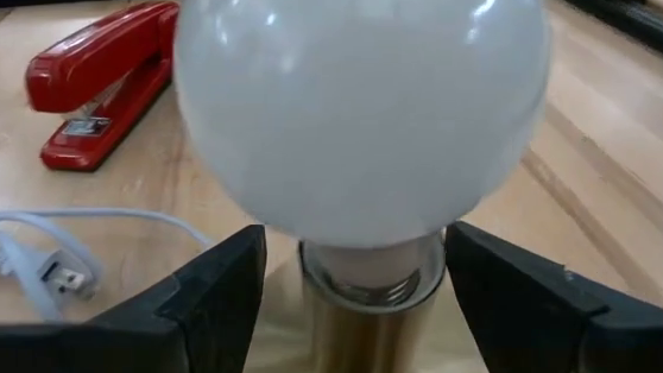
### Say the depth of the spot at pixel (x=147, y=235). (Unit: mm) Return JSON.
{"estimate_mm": 205}

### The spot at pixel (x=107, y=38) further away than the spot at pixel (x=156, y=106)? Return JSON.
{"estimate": false}

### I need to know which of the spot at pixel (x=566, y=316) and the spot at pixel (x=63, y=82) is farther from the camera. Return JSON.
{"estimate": "spot at pixel (x=63, y=82)"}

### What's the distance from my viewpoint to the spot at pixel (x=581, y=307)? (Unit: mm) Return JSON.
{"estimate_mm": 63}

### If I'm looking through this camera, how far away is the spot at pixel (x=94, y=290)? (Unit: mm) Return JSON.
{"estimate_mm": 178}

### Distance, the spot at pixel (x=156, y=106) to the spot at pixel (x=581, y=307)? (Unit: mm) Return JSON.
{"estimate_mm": 302}

